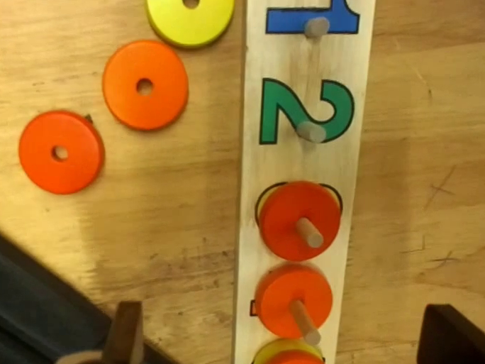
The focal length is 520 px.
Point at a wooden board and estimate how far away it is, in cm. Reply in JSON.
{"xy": [297, 163], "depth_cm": 23.5}
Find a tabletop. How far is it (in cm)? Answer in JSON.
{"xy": [481, 157], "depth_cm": 25.2}
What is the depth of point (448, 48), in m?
0.233
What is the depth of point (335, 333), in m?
0.271
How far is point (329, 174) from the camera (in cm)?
23.8
